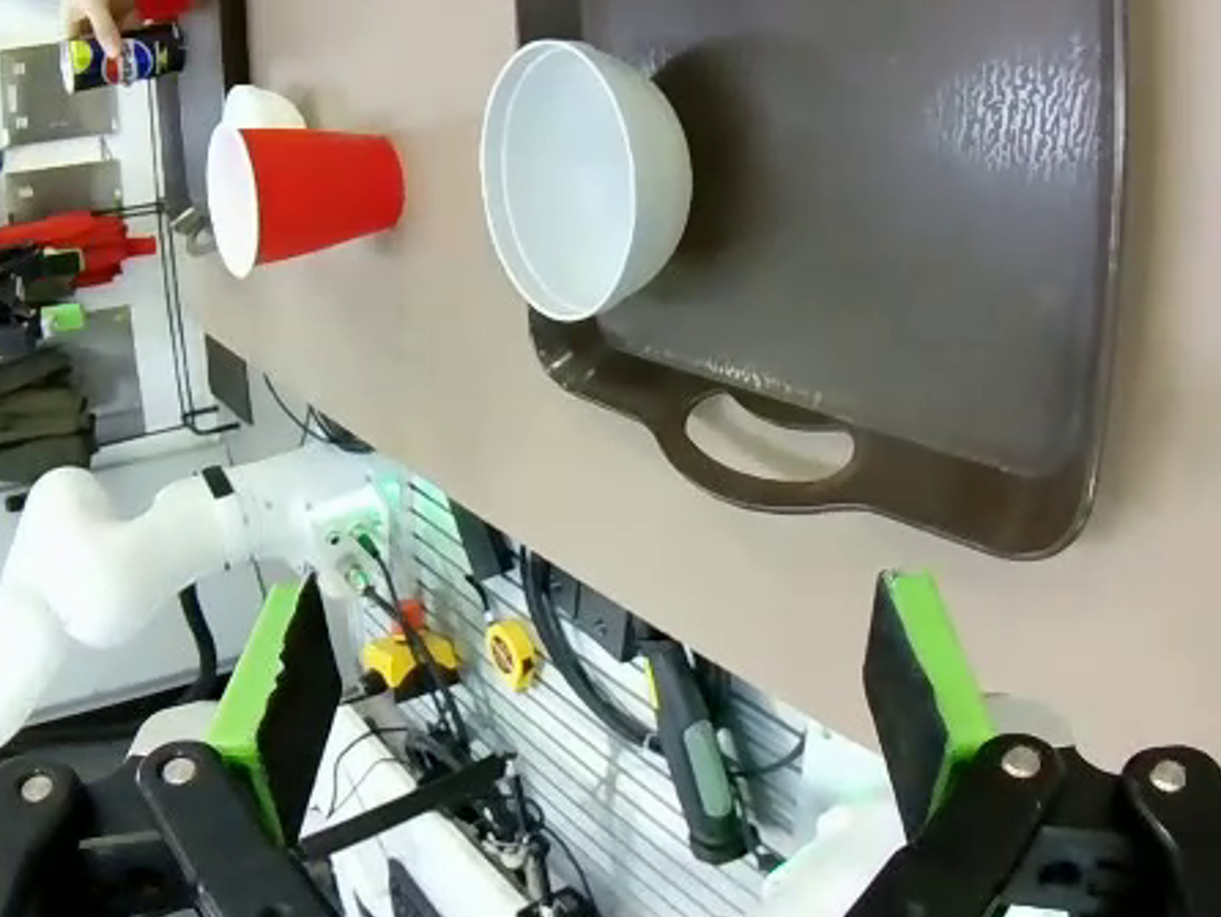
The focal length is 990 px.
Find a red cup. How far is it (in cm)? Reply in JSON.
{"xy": [288, 192], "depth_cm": 57.3}
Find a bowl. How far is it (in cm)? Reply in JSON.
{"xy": [587, 173], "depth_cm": 44.0}
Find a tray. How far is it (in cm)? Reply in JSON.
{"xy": [866, 9], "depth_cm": 31.8}
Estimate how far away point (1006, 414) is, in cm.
30.3
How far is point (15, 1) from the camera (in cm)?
342.4
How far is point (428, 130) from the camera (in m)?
0.589
